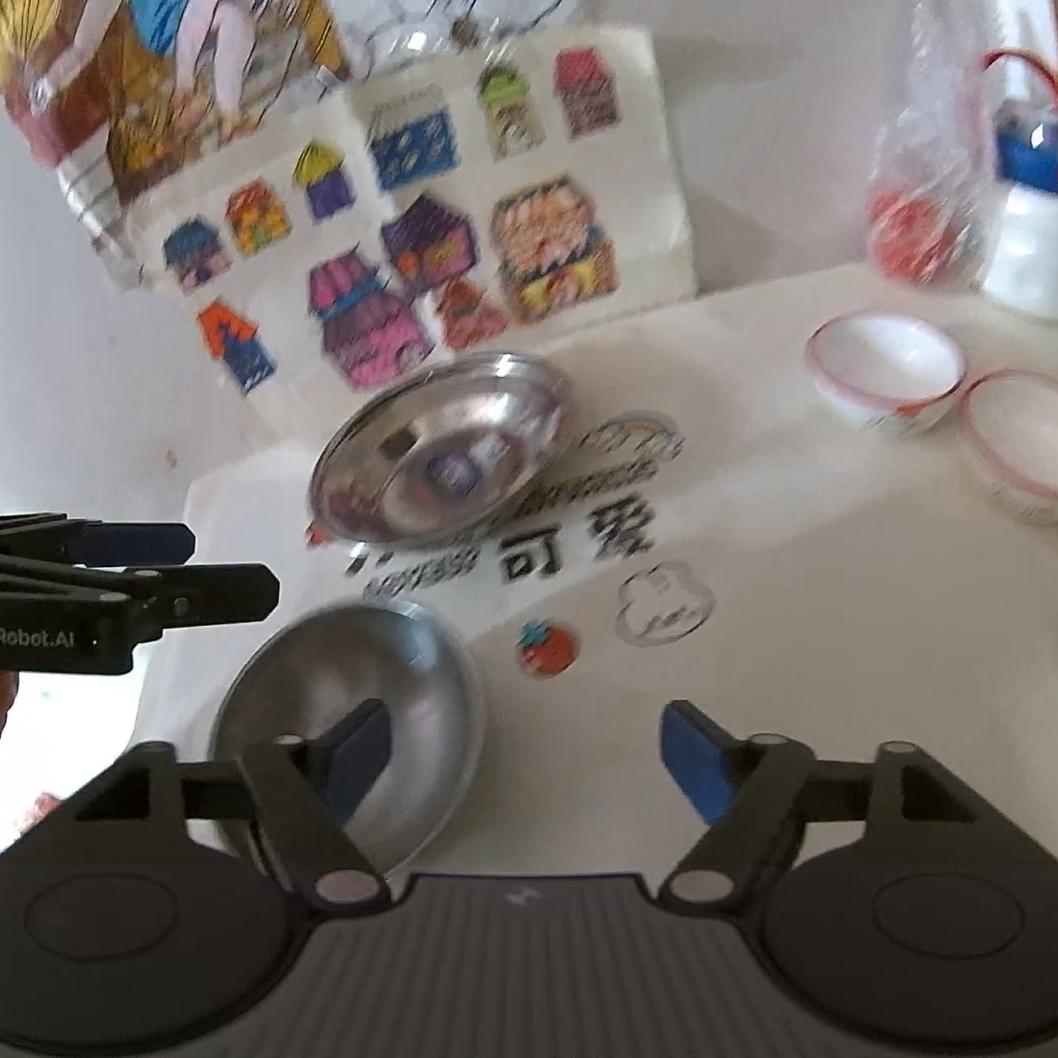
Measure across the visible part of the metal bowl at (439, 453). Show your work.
True size ≈ 16.3 cm
Opposite edges: (318, 525), (567, 379)
Size in pixels = √((567 - 318)² + (525 - 379)²) = 289 px
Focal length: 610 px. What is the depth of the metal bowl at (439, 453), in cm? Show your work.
Depth = focal length × true size / size in pixels = 610 × 16.3 / 289 = 34.4 cm
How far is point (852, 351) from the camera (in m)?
0.294
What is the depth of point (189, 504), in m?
0.450
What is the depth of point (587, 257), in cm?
38.2
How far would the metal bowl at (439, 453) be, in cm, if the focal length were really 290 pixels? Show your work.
Depth = focal length × true size / size in pixels = 290 × 16.3 / 289 = 16.4 cm
